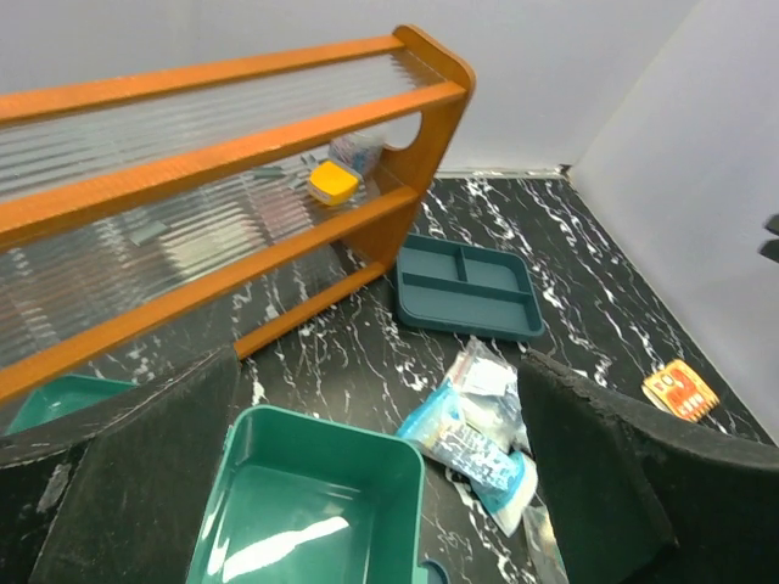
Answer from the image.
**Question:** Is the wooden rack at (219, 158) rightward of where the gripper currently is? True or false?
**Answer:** False

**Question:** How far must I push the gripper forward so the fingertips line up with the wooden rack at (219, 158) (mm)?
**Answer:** 176

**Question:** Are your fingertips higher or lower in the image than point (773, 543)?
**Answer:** Higher

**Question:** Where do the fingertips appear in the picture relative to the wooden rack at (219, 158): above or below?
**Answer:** Below

